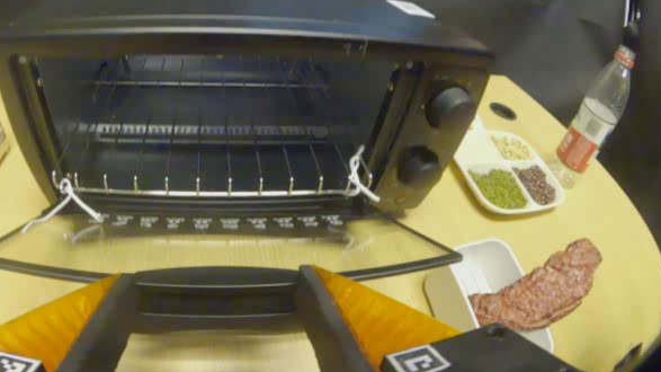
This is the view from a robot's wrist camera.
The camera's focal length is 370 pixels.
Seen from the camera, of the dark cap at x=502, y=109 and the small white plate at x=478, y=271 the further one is the dark cap.
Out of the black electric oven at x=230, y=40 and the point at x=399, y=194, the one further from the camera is the point at x=399, y=194.
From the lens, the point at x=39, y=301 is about 20.1 cm away.
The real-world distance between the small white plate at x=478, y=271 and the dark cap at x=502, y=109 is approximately 41.2 cm.
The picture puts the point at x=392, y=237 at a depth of 33.9 cm.
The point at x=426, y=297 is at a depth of 29.7 cm.
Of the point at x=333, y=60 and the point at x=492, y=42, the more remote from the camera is the point at x=492, y=42.
